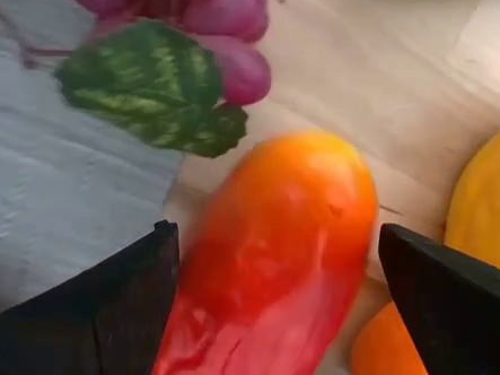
Determine whether the green leaf is wider than 0.05 m. Answer: nope
From the camera, how far is the green leaf? Answer: 0.098 m
Whats the length of the green leaf Answer: 0.051 m
